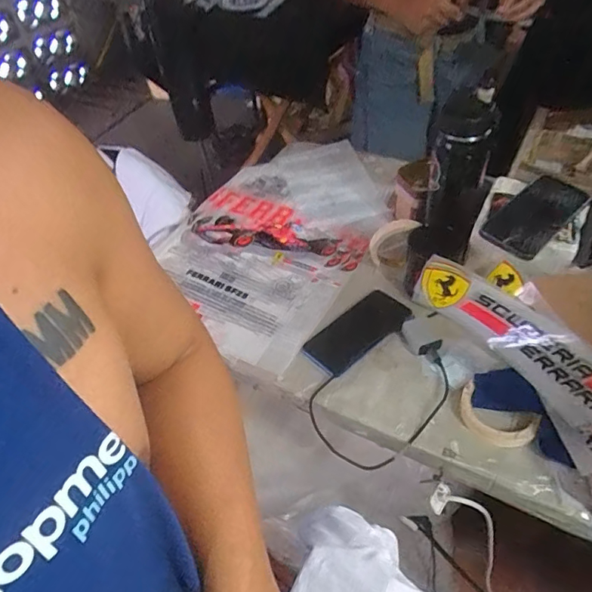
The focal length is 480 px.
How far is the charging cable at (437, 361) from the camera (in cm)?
63.9
